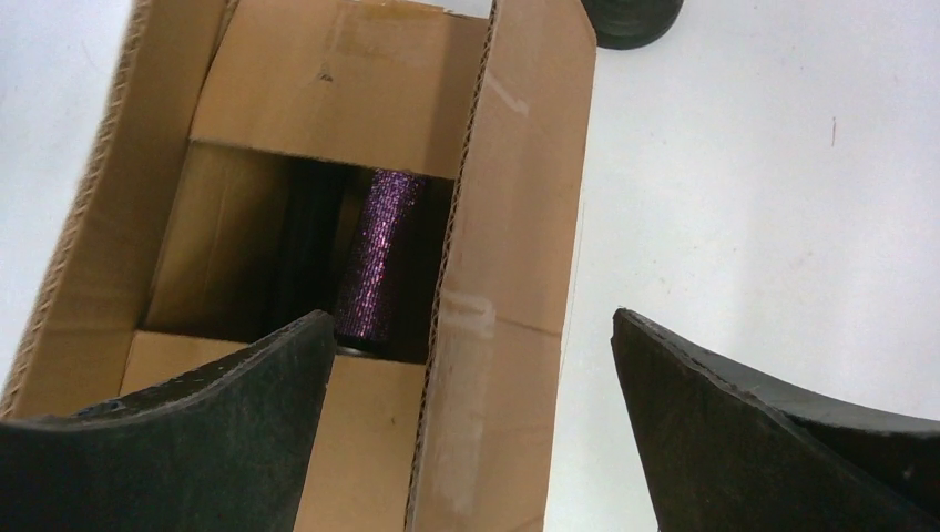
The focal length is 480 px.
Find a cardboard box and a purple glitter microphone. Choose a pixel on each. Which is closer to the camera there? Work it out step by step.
Cardboard box: pixel (374, 83), depth: about 24.0 cm
Purple glitter microphone: pixel (370, 283), depth: about 31.4 cm
Depths: 24.0 < 31.4
Closer: cardboard box
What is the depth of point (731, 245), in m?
0.368
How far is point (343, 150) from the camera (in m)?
0.226
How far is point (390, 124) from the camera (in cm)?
23.1
